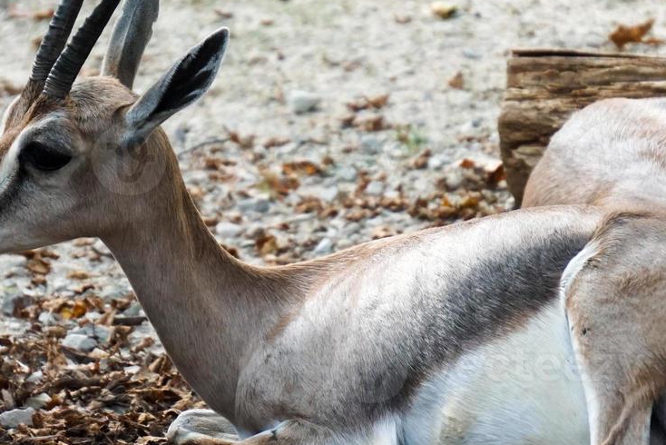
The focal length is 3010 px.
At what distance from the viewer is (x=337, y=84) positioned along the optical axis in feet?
62.7

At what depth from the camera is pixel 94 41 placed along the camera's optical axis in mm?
9822

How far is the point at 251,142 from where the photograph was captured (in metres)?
18.0

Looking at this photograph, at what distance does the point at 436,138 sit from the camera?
17438 millimetres

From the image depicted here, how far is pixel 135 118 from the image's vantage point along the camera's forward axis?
9.91 meters

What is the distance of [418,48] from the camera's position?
1956 cm

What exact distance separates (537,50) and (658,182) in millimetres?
2167

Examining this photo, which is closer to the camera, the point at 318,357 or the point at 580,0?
the point at 318,357

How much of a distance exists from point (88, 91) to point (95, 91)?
32mm

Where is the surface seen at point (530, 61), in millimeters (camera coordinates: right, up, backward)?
(997, 814, -15193)

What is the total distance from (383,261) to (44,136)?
1335mm

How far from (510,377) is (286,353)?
1071 millimetres

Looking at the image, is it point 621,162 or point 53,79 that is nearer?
point 53,79

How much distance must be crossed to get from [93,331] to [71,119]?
406 centimetres

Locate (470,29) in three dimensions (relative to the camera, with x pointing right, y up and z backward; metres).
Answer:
(0.90, 1.27, -19.76)

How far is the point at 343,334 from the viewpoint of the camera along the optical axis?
10.1m

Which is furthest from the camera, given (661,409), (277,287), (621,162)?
(621,162)

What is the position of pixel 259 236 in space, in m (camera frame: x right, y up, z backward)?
(-0.39, -0.07, -15.79)

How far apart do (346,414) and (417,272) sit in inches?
23.6

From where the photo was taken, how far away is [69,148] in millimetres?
10001

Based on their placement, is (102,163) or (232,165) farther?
(232,165)

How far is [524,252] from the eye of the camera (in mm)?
9815

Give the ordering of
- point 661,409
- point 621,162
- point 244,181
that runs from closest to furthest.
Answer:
point 661,409
point 621,162
point 244,181
